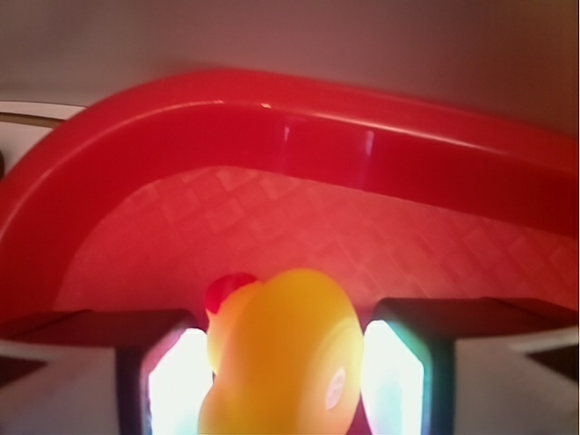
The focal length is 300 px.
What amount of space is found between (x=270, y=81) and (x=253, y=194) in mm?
28

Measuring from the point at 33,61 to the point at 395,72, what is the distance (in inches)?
3.99

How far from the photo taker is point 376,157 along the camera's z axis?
0.230ft

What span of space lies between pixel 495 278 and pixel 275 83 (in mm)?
72

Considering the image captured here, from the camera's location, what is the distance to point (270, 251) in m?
0.07

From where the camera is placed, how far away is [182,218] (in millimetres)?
76

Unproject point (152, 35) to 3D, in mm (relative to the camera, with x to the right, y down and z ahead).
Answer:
(-30, -45, 69)

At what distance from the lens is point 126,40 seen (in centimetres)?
7.1

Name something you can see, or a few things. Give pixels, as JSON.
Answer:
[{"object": "yellow duck", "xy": [290, 363]}]

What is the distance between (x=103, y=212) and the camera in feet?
0.25

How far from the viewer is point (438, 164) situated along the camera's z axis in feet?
0.22

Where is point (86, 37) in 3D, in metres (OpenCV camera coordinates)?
(-0.049, -0.048, 0.072)

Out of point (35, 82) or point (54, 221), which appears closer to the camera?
point (54, 221)

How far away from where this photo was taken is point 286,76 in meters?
0.07

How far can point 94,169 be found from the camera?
0.224ft

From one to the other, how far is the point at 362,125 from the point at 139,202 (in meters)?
0.06

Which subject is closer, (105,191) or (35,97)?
(105,191)
